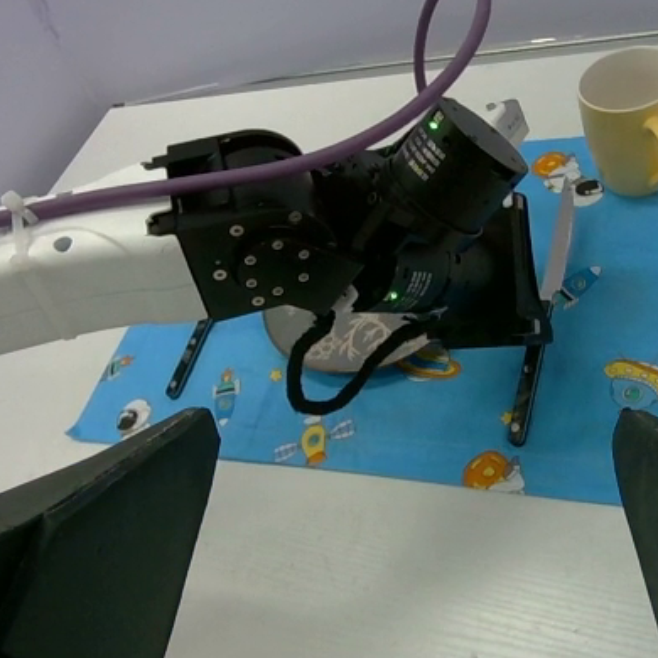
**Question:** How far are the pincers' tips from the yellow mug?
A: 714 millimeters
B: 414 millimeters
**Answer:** B: 414 millimeters

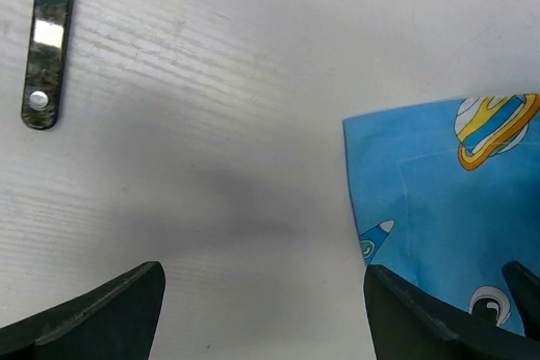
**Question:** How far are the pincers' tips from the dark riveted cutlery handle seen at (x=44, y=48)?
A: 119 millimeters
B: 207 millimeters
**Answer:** A: 119 millimeters

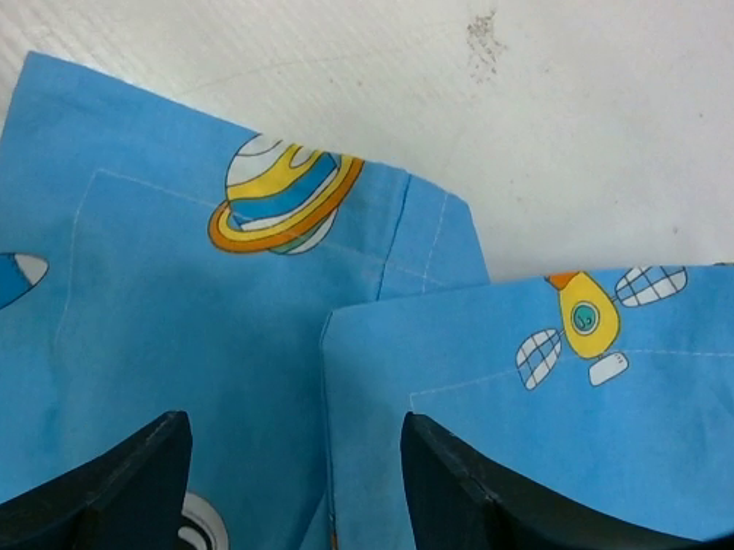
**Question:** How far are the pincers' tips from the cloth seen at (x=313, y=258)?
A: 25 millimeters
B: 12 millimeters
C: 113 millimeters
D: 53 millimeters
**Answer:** D: 53 millimeters

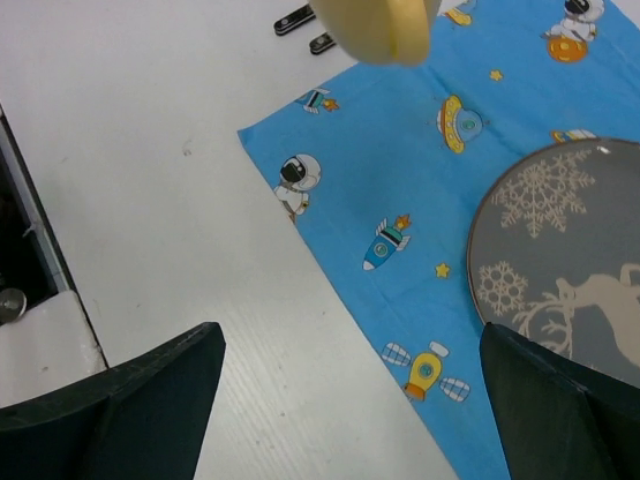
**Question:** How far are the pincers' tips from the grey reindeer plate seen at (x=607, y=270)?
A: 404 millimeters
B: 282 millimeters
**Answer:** B: 282 millimeters

